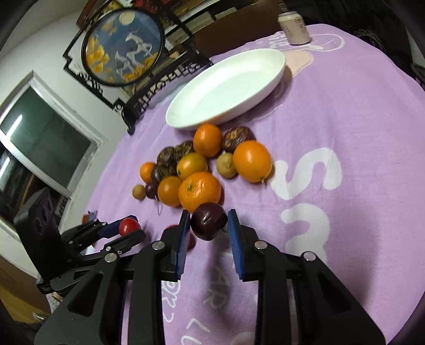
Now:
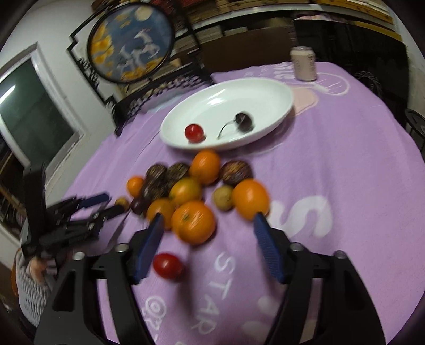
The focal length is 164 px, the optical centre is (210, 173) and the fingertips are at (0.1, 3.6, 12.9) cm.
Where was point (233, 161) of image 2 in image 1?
[233, 129]
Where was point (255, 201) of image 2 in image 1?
[254, 160]
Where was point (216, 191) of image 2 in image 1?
[218, 160]
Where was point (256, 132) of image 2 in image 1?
[252, 96]
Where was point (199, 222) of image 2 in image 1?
[202, 190]
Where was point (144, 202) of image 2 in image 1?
[155, 184]
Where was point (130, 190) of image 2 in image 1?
[143, 176]
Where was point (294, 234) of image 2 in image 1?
[301, 190]
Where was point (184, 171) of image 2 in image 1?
[189, 148]
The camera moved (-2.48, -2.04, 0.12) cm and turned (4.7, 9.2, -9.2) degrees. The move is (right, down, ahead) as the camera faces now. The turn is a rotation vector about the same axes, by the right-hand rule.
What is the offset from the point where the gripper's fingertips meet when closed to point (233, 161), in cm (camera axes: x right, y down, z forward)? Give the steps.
Match in image 1: (233, 129)
Lens distortion: small
Without the rotation = (233, 129) rotated by (-4.7, -9.2, 9.2) degrees = (212, 146)
Parallax in x = 212 - 233 = -21 px
Pixels from centre = 212 - 210 = 2 px
Depth = (focal length * move right - pixels from centre * move ahead) / parallax = (164 * (-2.48) - 2 * 0.12) / (-21) = (-406.72 - 0.24) / (-21) = -406.96 / (-21) = 19.4 cm
Right of the camera = (x - centre x) * depth / focal length = (233 - 210) * 19.4 / 164 = 2.7 cm
Down from the camera = (y - centre y) * depth / focal length = (161 - 173) * 19.4 / 164 = -1.4 cm
From the fingertips = (right, down, depth) - fingertips = (2.7, -1.4, 19.4) - (0.1, 3.6, 12.9) = (2.6, -5.0, 6.5) cm
Between the fingers? no
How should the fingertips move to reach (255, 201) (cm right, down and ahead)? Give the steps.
Match in image 1: (254, 160)
Lens distortion: small
Without the rotation = (254, 160) rotated by (-4.7, -9.2, 9.2) degrees = (227, 179)
Parallax in x = 227 - 255 = -28 px
Pixels from centre = 227 - 210 = 17 px
Depth = (focal length * move right - pixels from centre * move ahead) / parallax = (164 * (-2.48) - 17 * 0.12) / (-28) = (-406.72 - 2.04) / (-28) = -408.76 / (-28) = 14.6 cm
Right of the camera: about 4.2 cm
Down from the camera: about 2.6 cm
From the fingertips = (right, down, depth) - fingertips = (4.2, 2.6, 14.6) - (0.1, 3.6, 12.9) = (4.1, -1.0, 1.7) cm
Between the fingers? no
